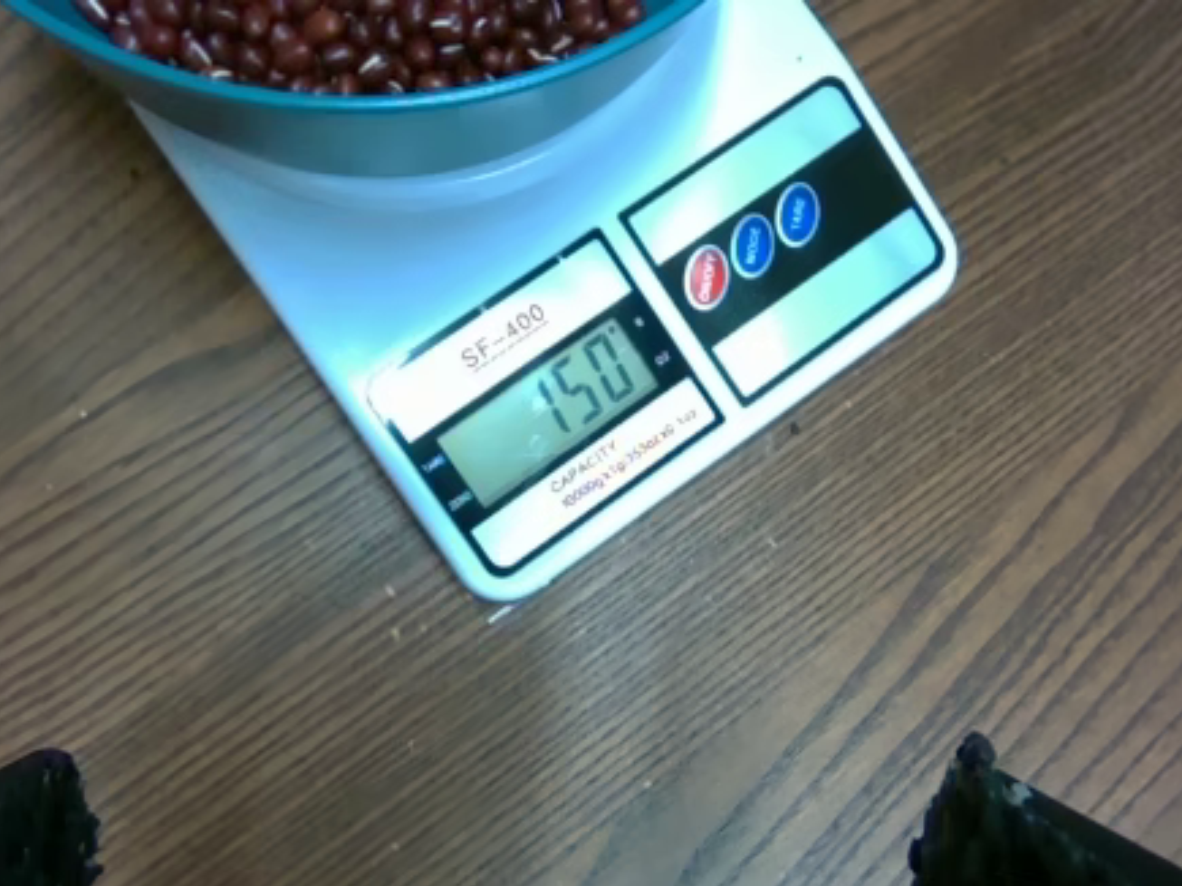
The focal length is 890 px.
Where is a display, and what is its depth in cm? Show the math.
Position in the image: (566, 398)
Edge pixels: (460, 471), (637, 349)
Apparent span = sqrt((637 - 460)^2 + (471 - 349)^2) = 215 px
True span ≈ 5.1 cm
Depth = focal length * true span / apparent span = 890 * 5.1 / 215 = 21.1 cm
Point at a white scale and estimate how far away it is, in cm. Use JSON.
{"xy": [566, 311], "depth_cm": 20.9}
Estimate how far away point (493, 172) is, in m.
0.205
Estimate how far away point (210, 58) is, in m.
0.212
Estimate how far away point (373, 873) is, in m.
0.213
